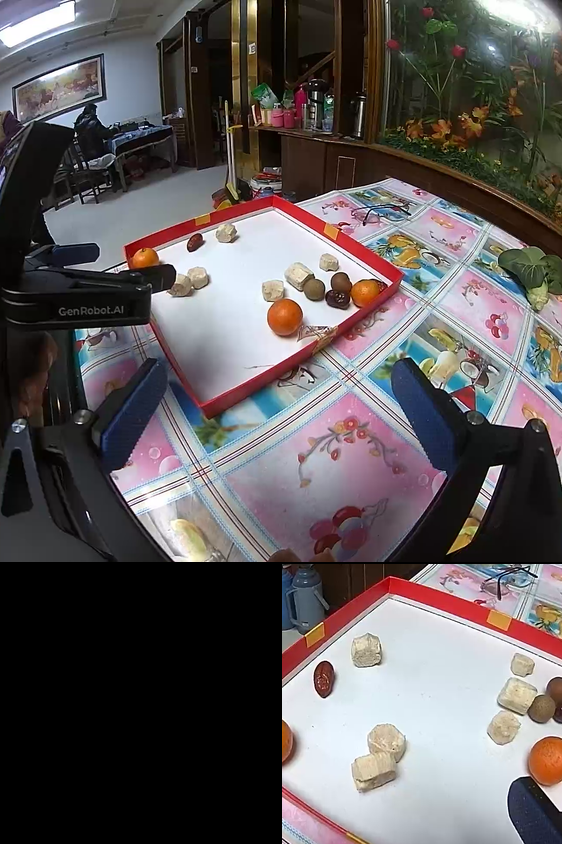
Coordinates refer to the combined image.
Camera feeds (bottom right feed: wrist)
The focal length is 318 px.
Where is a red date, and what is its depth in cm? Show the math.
Location: (323, 678)
Edges: (324, 660), (324, 697)
Size in the image = 697 - 660 = 37 px
Actual size ≈ 3.0 cm
Distance from the camera = focal length * actual size / size in the image = 318 * 3.0 / 37 = 25.8 cm
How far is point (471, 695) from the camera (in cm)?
25.5
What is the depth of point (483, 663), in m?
0.284
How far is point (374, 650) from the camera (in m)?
0.263
